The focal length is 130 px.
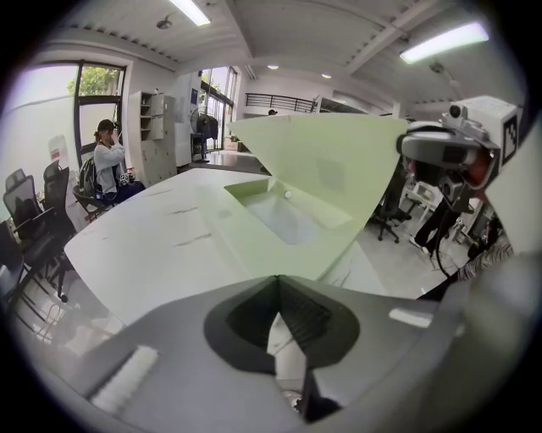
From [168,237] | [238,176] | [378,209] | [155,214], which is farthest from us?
[378,209]

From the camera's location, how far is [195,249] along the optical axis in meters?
0.194

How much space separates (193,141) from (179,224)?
4432mm

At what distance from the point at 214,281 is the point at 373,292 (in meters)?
0.246

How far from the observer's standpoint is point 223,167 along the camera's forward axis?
2811mm

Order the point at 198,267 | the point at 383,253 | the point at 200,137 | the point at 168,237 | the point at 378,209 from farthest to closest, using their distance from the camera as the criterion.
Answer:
the point at 200,137 → the point at 378,209 → the point at 383,253 → the point at 168,237 → the point at 198,267

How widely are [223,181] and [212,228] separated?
1.064ft

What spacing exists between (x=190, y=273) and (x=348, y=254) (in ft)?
0.935

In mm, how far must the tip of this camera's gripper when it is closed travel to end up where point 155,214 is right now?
342

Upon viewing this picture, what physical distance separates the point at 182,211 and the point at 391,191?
82.07 inches

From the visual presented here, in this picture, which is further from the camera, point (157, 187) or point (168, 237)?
point (157, 187)

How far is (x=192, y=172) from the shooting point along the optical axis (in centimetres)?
57.5

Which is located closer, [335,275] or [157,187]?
[335,275]

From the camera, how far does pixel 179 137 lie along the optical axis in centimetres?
225.6

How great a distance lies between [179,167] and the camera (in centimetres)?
262.3

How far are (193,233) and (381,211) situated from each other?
2.139 metres

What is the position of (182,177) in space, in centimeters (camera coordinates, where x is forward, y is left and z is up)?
(50.5, 42.6, 17.4)

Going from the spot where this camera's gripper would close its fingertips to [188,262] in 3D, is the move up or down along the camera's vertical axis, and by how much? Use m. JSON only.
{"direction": "down", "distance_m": 0.022}

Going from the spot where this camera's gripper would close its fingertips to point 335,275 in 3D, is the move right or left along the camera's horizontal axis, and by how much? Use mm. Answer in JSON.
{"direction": "right", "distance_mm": 94}

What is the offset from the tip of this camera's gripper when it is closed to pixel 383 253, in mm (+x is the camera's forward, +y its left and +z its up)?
(1232, -1429, -463)

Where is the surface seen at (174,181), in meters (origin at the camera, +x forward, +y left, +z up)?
(0.454, 0.424, 0.141)

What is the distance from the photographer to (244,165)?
10.530ft

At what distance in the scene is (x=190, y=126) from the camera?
2886 mm

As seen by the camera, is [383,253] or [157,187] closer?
[157,187]

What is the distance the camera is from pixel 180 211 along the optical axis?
281 millimetres

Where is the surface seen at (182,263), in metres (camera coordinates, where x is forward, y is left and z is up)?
(0.166, 0.143, -0.077)

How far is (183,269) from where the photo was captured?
158mm
